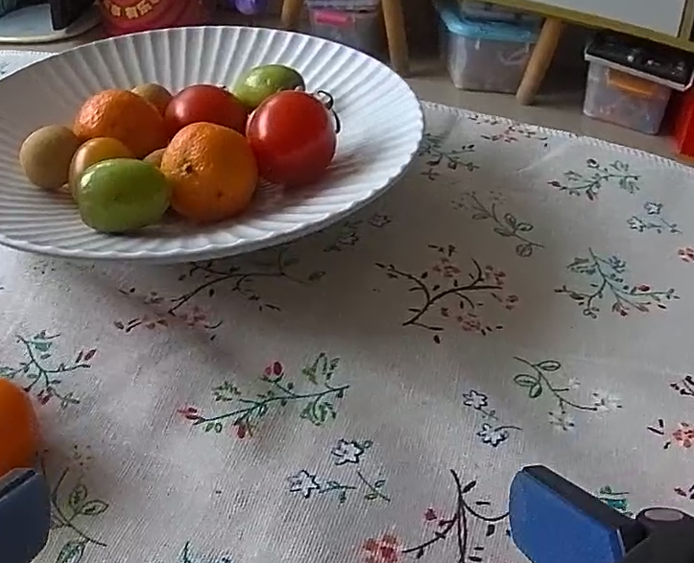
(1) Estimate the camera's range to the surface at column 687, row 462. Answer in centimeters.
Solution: Its depth is about 21.0 cm.
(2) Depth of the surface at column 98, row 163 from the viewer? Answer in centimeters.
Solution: Looks like 24.0 cm.
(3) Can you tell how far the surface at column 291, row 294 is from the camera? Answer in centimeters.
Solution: 25.7 cm or so.
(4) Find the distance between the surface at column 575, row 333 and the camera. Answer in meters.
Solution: Its depth is about 0.257 m.
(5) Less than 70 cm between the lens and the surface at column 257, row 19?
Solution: no
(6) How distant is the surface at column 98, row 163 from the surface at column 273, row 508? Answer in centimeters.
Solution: Somewhere around 13.5 cm.
